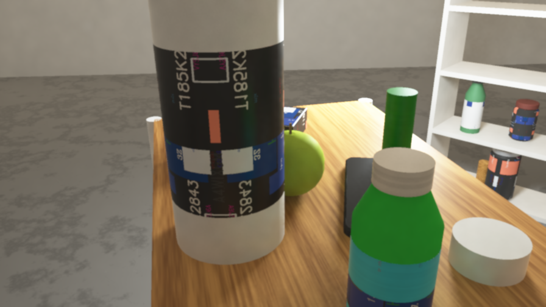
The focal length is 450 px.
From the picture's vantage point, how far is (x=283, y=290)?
0.31 m

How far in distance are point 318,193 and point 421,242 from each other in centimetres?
21.1

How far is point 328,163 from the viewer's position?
0.49 metres

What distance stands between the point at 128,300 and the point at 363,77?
2.00 meters

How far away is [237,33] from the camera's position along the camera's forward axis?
26.9 centimetres

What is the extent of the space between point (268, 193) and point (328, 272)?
0.07 meters

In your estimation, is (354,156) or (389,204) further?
(354,156)

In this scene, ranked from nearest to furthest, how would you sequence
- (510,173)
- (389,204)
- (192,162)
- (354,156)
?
(389,204) < (192,162) < (354,156) < (510,173)

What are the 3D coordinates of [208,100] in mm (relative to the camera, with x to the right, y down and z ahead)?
(-40, -33, 282)

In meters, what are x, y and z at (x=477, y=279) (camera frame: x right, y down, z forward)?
(0.140, 0.086, 0.311)

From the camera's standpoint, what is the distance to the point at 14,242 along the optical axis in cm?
116.1

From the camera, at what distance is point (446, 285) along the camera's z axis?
30.9 centimetres

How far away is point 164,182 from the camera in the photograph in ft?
1.49

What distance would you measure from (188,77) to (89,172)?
1375 mm

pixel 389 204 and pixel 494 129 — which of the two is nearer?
pixel 389 204

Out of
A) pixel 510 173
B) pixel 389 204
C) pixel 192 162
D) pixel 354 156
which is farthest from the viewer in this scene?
pixel 510 173

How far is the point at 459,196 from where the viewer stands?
0.42 m

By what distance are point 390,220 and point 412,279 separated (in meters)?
0.03

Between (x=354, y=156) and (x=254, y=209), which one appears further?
(x=354, y=156)

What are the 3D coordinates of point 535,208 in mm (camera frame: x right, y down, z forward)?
(721, 151, 1249)

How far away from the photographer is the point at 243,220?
0.32 metres

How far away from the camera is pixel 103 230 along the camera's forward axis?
1.21 metres

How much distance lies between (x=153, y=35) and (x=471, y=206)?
0.30 meters
